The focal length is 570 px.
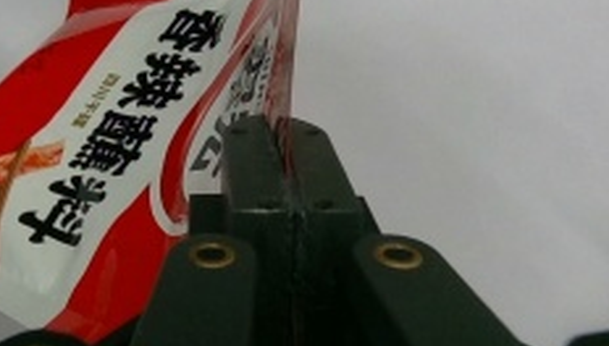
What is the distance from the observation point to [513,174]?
287 mm

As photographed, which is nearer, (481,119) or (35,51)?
(35,51)

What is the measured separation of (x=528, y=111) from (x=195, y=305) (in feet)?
0.90

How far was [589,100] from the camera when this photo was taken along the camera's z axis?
12.42 inches

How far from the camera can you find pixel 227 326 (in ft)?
0.20

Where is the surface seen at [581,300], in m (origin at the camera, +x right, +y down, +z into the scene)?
(0.116, 0.054, 0.268)

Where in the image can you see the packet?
(98, 153)

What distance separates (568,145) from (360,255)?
0.839 ft

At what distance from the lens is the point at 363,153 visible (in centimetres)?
27.4

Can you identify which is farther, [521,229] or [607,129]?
[607,129]

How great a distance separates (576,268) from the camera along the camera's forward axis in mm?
274

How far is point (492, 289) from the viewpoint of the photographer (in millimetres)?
261

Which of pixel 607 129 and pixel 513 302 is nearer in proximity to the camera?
pixel 513 302

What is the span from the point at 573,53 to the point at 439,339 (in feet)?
1.01

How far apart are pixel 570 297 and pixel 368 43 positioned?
0.15 meters

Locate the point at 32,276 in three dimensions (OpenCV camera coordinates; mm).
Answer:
(-99, 38, 200)

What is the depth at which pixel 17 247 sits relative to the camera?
202mm

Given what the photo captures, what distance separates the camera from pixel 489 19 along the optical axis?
1.069 feet
